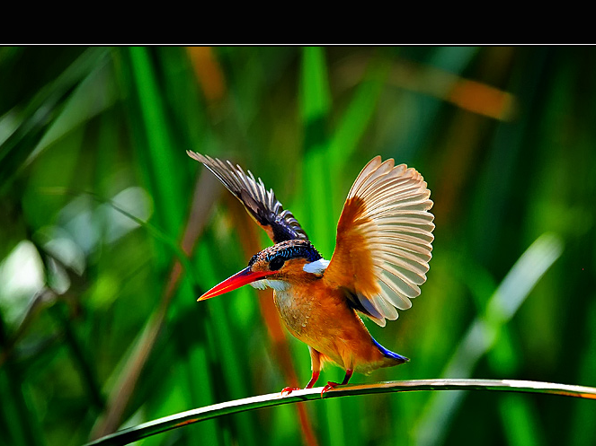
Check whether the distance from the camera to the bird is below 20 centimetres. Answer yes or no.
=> no
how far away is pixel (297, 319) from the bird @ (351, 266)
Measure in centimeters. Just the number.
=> 3.3
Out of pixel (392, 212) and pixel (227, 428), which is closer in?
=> pixel (392, 212)
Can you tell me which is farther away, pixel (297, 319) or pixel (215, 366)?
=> pixel (215, 366)
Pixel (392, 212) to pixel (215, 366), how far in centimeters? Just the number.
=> 14.4
